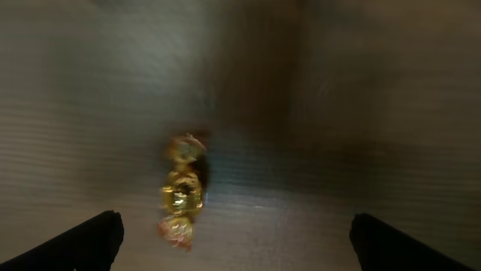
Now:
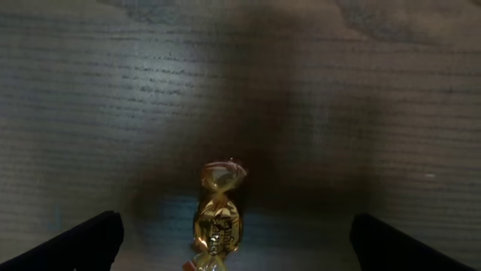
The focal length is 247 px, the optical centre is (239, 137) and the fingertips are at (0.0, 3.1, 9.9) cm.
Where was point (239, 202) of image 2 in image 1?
[203, 173]
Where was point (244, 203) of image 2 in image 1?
[209, 170]
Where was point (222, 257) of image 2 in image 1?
[189, 218]
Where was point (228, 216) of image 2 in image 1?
[189, 184]
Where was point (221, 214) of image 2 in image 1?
[183, 182]
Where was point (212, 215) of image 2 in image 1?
[176, 184]
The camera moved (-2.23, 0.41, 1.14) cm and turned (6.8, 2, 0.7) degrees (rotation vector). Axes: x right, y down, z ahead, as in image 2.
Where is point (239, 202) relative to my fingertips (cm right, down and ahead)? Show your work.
Match in image 1: (203, 173)
Lens distortion: small
With the camera's turn undone = (203, 173) rotated by (-6.8, -2, -0.7) degrees = (194, 204)
Shift in x = 194 - 239 = -45 px
Pixels from centre = 194 - 239 = -45 px
Depth = (focal length * move right - pixels from centre * move ahead) / shift = (247 * (-2.23) - (-45) * 1.14) / (-45) = (-550.81 - (-51.3)) / (-45) = -499.51 / (-45) = 11.1 cm
Right of the camera = (x - centre x) * depth / focal length = (239 - 239) * 11.1 / 247 = 0.0 cm
Down from the camera = (y - centre y) * depth / focal length = (202 - 137) * 11.1 / 247 = 2.9 cm
Offset = (right, down, depth) - fingertips = (0.0, 2.9, 11.1) - (0.0, 3.1, 9.9) = (0.0, -0.2, 1.2) cm
Is that point where the fingertips would close? maybe
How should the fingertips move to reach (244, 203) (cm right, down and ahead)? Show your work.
Match in image 1: (209, 170)
Lens distortion: small
With the camera's turn undone = (209, 170) rotated by (-6.8, -2, -0.7) degrees = (200, 201)
Shift in x = 200 - 244 = -44 px
Pixels from centre = 200 - 239 = -39 px
Depth = (focal length * move right - pixels from centre * move ahead) / shift = (247 * (-2.23) - (-39) * 1.14) / (-44) = (-550.81 - (-44.46)) / (-44) = -506.35 / (-44) = 11.5 cm
Right of the camera = (x - centre x) * depth / focal length = (244 - 239) * 11.5 / 247 = 0.2 cm
Down from the camera = (y - centre y) * depth / focal length = (203 - 137) * 11.5 / 247 = 3.1 cm
Offset = (right, down, depth) - fingertips = (0.2, 3.1, 11.5) - (0.0, 3.1, 9.9) = (0.2, 0.0, 1.6) cm
Is that point where the fingertips would close? maybe
